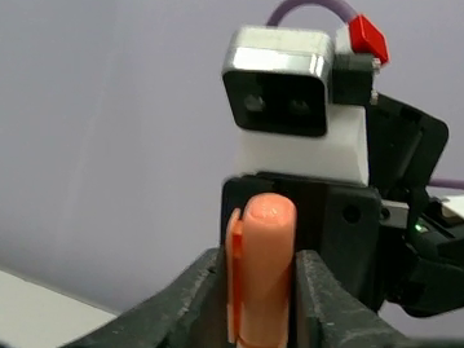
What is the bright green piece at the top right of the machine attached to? The bright piece at the top right is red, not green, and it is attached to the upper part of the machine.
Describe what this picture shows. A rounded orange object stands between two dark gripper fingers, with a black and white robotic machine behind it against a plain greyish-lavender wall.
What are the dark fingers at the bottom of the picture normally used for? They are used to grip and hold objects.
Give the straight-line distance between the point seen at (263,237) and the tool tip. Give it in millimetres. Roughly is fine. 16 mm.
